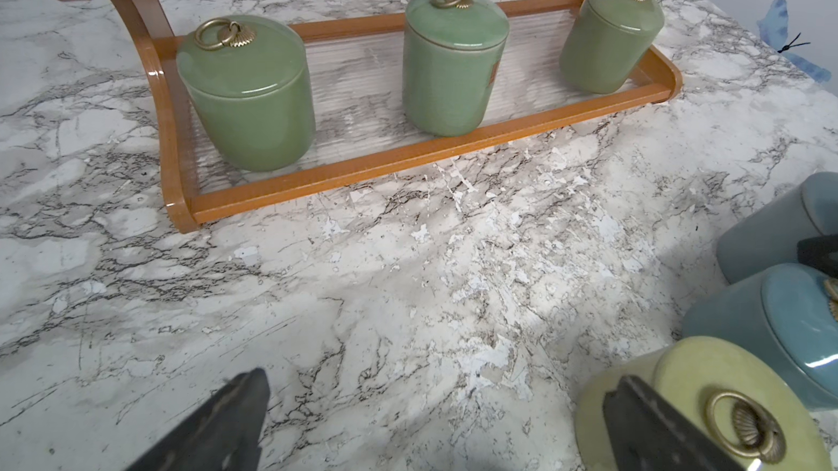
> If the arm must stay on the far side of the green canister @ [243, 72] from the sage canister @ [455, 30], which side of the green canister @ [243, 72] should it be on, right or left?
left
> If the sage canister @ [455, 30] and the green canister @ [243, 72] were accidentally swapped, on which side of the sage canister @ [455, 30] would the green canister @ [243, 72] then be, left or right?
right
